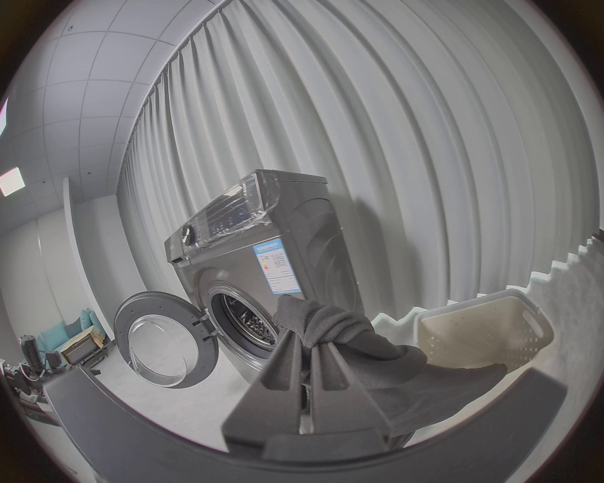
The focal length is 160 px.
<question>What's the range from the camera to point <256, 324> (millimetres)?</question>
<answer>668 millimetres</answer>
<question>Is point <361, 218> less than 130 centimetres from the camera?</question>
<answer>Yep</answer>
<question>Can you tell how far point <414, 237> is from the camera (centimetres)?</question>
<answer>70.6 centimetres</answer>
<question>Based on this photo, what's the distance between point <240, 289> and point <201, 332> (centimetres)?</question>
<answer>35.2 centimetres</answer>
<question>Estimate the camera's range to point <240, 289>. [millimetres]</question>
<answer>402 millimetres</answer>
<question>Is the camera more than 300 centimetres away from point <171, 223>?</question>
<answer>Nope</answer>
